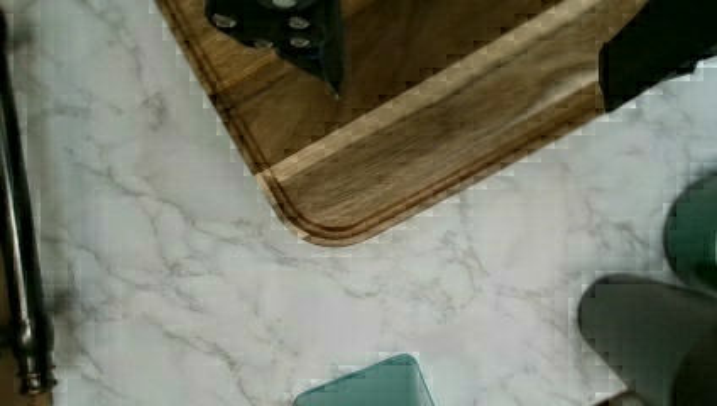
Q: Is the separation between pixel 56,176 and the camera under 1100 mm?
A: yes
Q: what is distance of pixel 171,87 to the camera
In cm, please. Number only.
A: 44.0
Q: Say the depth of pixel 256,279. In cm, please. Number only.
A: 44.4
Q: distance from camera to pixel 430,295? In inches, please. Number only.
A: 17.1
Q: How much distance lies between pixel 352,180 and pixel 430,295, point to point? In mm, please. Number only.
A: 116
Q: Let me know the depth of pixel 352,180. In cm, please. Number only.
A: 42.0
